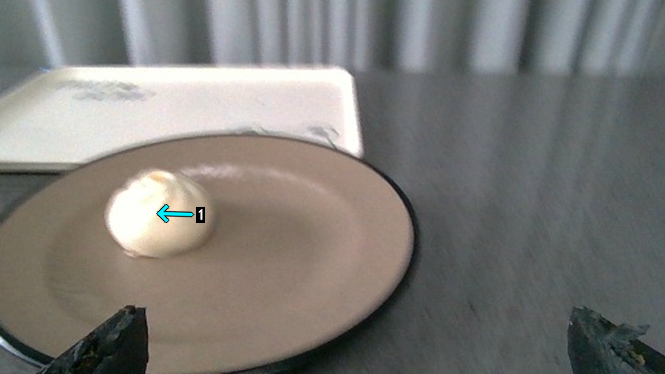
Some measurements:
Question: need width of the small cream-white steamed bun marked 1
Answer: 2.2 in

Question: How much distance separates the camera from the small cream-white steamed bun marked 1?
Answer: 10.8 in

